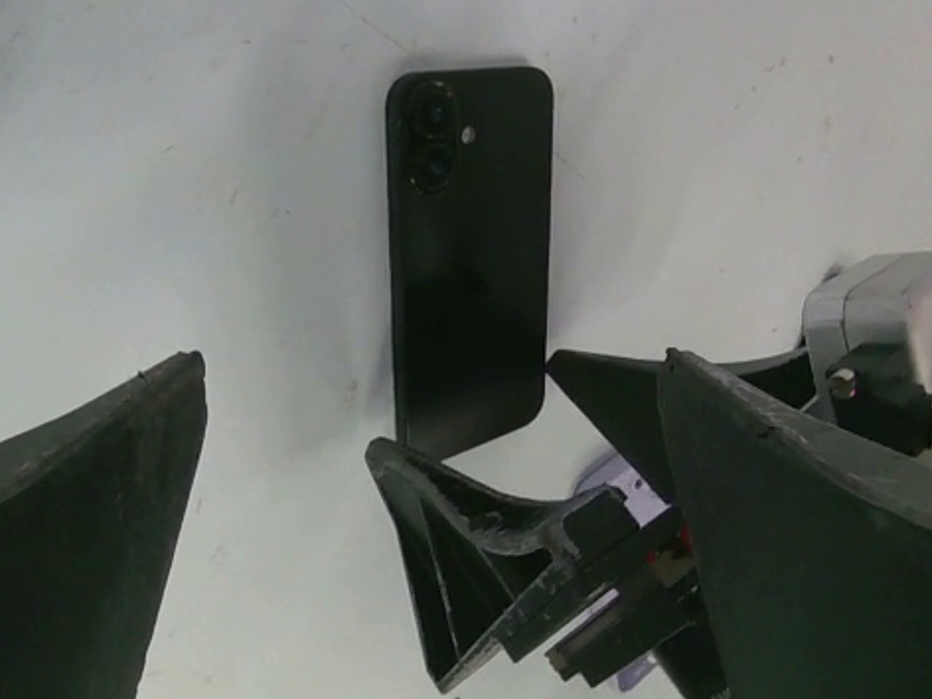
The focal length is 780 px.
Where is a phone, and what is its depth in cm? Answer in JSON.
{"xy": [466, 131], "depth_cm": 26.9}
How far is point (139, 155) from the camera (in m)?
0.213
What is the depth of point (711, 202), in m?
0.376
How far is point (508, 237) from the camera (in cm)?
29.4
